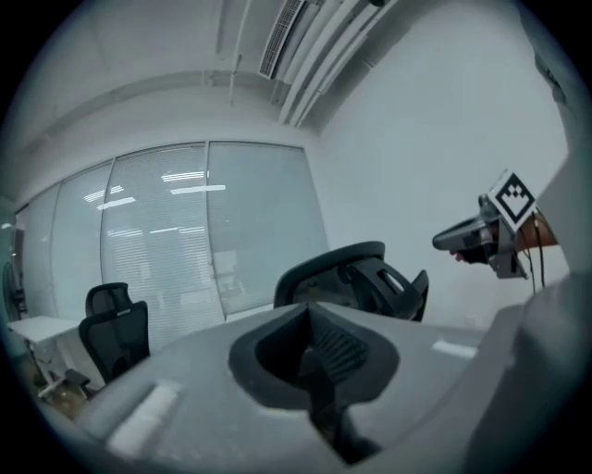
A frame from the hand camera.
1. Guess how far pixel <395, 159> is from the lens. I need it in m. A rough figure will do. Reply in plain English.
Pixel <395, 159> is at a depth of 0.92 m.
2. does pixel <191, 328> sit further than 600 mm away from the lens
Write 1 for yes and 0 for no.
1
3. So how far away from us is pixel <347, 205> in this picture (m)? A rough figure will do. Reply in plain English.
From the lens, pixel <347, 205> is about 1.47 m away.
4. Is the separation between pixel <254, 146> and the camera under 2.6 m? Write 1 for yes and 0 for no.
1
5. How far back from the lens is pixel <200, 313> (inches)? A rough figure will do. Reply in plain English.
The z-distance from the camera to pixel <200, 313> is 34 in.
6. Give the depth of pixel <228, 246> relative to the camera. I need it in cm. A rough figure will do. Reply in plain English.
Measured from the camera, pixel <228, 246> is 105 cm away.
